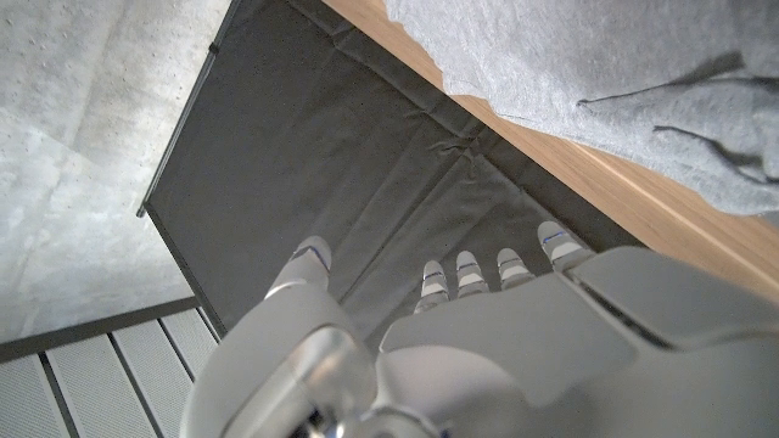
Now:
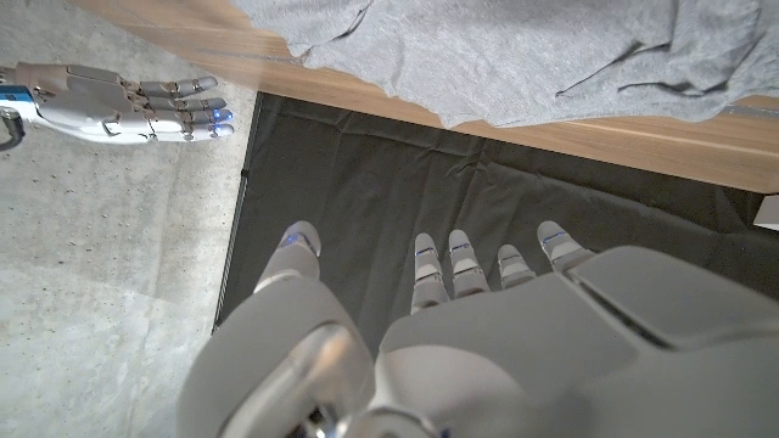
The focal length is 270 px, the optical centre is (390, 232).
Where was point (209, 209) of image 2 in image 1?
[163, 75]
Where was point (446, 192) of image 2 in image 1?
[424, 167]
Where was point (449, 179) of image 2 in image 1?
[432, 154]
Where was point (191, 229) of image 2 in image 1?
[134, 88]
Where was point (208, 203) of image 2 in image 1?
[162, 66]
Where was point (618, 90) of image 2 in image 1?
[655, 129]
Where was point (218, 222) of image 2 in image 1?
[171, 94]
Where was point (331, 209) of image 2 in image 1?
[299, 133]
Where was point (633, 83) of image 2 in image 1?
[678, 127]
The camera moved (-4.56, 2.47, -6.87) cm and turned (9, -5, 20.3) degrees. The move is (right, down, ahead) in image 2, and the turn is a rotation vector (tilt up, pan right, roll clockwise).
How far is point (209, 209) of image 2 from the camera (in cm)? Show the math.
Same point in image 1: (163, 75)
Lens distortion: small, but non-square pixels can throw off triangulation
Estimated depth ≈ 103.4 cm
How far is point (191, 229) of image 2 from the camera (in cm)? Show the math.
Same point in image 1: (134, 88)
Lens distortion: small, but non-square pixels can throw off triangulation
Estimated depth ≈ 100.3 cm
